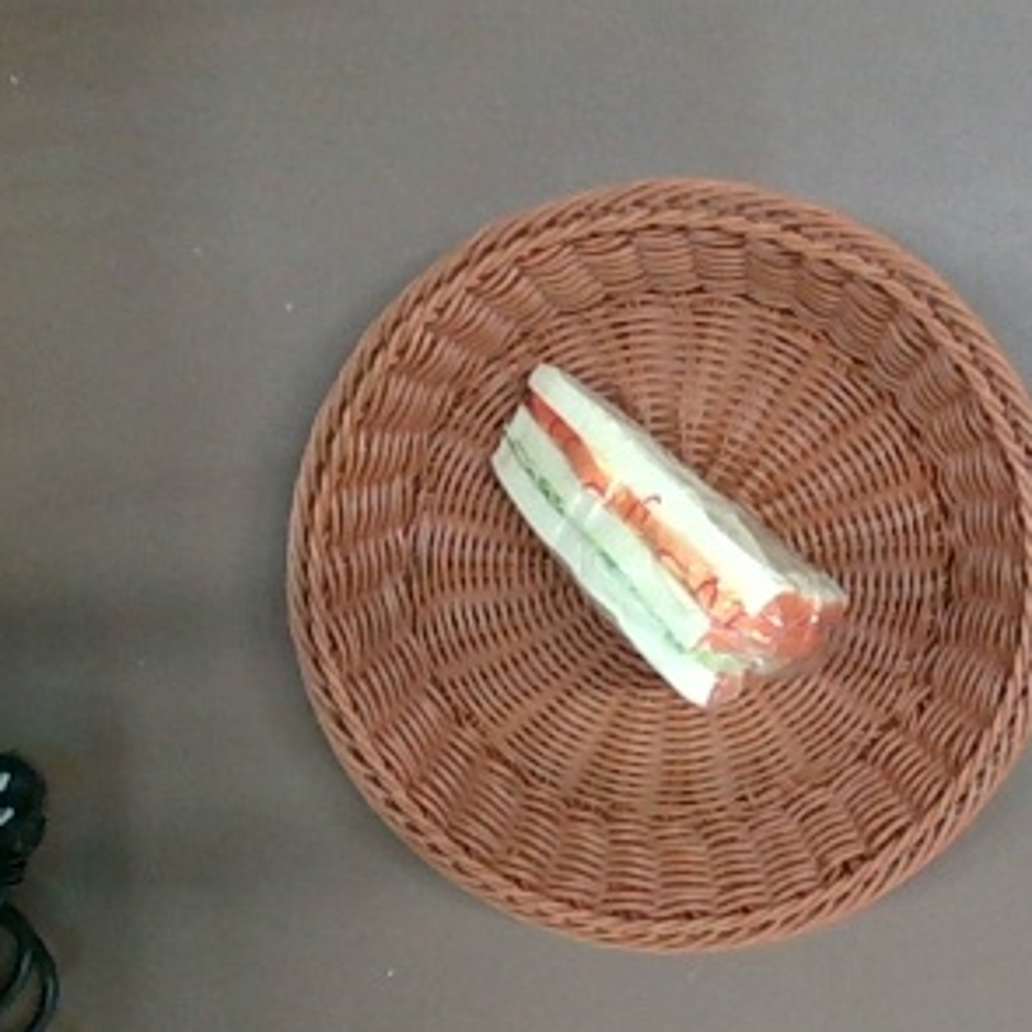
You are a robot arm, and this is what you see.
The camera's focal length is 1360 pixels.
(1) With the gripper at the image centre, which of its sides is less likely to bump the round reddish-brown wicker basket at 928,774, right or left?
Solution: Left.
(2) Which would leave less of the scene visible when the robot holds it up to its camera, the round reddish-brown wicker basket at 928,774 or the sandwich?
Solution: The round reddish-brown wicker basket.
